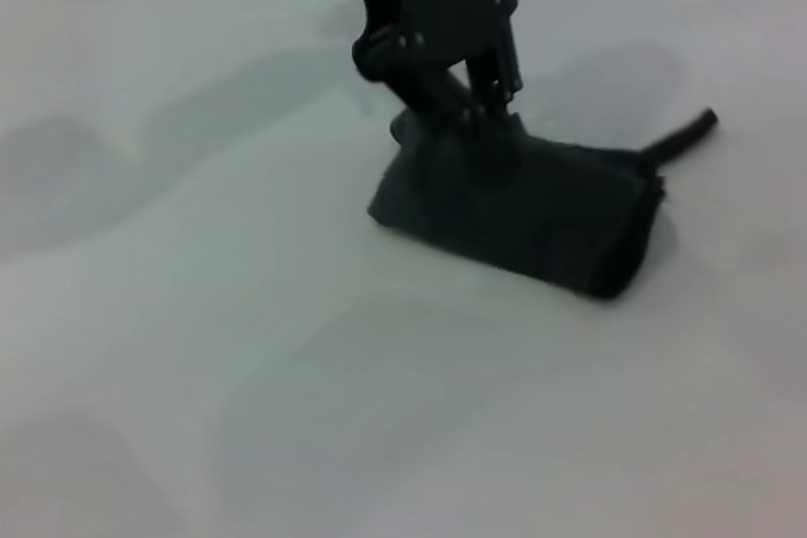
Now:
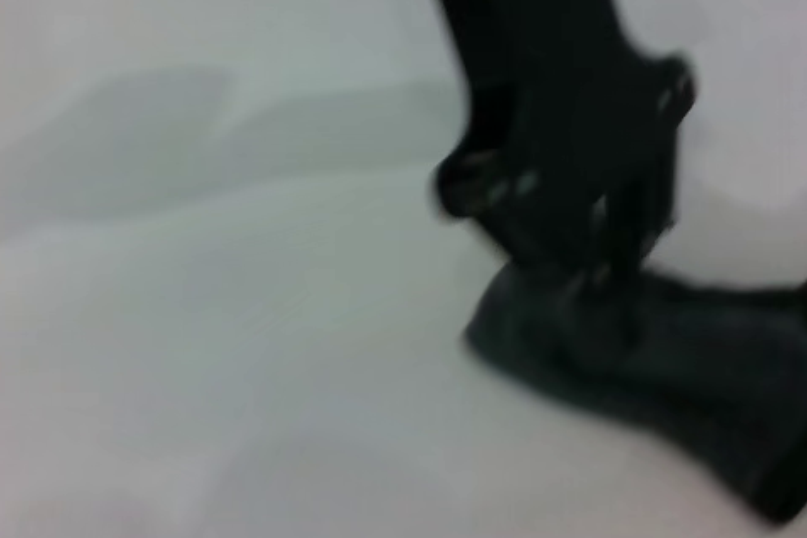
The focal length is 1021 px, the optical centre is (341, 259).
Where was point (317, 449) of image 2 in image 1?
[345, 521]
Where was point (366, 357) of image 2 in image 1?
[398, 429]
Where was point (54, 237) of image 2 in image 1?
[94, 282]
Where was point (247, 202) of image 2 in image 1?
[286, 259]
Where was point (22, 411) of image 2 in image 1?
[54, 460]
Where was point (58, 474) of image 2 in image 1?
[86, 528]
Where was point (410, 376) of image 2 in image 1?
[441, 451]
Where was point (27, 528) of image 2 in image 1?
out of view
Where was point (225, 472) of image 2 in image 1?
out of view
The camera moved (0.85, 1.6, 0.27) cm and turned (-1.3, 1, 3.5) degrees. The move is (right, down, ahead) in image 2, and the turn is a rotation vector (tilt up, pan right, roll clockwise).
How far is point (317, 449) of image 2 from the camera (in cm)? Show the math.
Match in image 1: (345, 521)
Lens distortion: small
Without the rotation = (345, 521) rotated by (1.3, -1, -3.5) degrees = (342, 496)
Shift in y = 496 - 449 = 47 px
Pixels from centre = 496 - 259 = 237 px
Depth = (focal length × move down - pixels from centre × move ahead) / shift = (1021 × 1.6 - 237 × 0.27) / 47 = (1633.6 - 63.99) / 47 = 1569.61 / 47 = 33.4 cm
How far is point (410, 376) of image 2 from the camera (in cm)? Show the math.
Match in image 1: (441, 451)
Lens distortion: small
Without the rotation = (441, 451) rotated by (1.3, -1, -3.5) degrees = (433, 421)
Shift in y = 421 - 376 = 45 px
Pixels from centre = 421 - 259 = 162 px
Depth = (focal length × move down - pixels from centre × move ahead) / shift = (1021 × 1.6 - 162 × 0.27) / 45 = (1633.6 - 43.74) / 45 = 1589.86 / 45 = 35.3 cm
